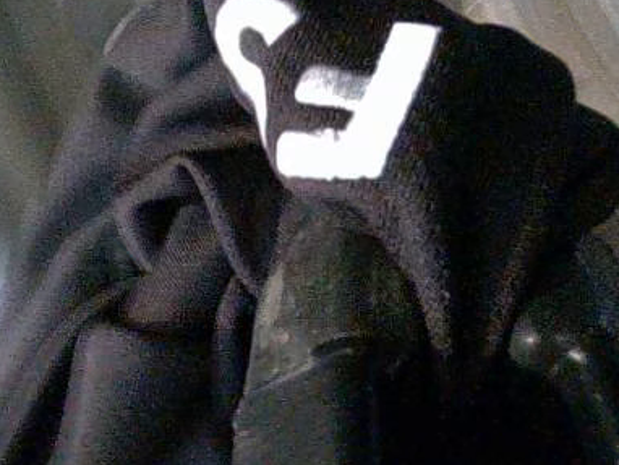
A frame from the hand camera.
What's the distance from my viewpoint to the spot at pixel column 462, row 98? 5.9 centimeters
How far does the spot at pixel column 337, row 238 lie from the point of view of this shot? 6.2 centimeters
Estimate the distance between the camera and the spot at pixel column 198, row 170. 9.0 centimeters
